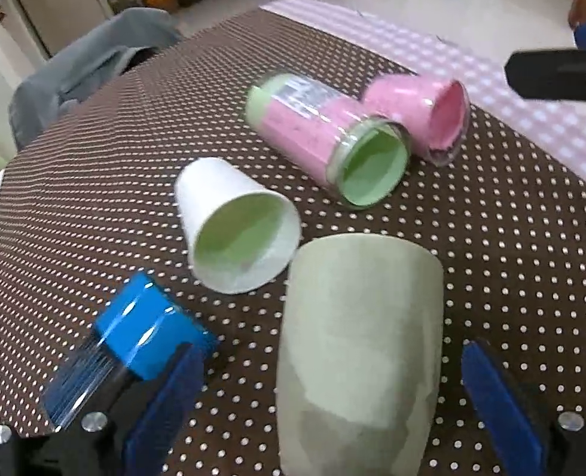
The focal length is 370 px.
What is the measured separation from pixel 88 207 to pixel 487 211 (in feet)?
1.304

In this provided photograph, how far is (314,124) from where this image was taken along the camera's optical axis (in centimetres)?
23.9

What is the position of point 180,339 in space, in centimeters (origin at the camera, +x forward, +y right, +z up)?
(18.5, -6.1, -5.4)

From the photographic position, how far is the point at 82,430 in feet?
0.219

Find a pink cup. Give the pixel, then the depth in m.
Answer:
(423, 115), 0.232 m

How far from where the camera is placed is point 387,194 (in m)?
0.266

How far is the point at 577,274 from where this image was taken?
187mm

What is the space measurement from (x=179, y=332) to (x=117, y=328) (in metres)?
0.036

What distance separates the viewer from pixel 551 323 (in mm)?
176

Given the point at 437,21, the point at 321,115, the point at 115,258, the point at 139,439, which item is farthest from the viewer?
the point at 437,21

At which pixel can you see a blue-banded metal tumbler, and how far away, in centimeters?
(133, 339), 17.8 centimeters

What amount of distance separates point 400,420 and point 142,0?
513.8 cm

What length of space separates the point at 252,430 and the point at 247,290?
9.2cm

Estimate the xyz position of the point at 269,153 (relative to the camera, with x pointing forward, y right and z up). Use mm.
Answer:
(332, -22, 77)

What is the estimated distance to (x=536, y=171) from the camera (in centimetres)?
24.1

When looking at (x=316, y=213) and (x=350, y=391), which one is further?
(x=316, y=213)

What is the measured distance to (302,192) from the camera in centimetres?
29.2

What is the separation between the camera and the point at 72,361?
0.181m

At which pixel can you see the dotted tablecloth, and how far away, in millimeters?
(536, 265), 201 millimeters

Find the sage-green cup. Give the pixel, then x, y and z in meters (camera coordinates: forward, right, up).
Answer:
(360, 366), at (0.128, 0.024, -0.047)

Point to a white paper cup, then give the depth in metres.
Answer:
[234, 226], 0.232 metres

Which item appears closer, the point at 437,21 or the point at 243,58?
the point at 243,58
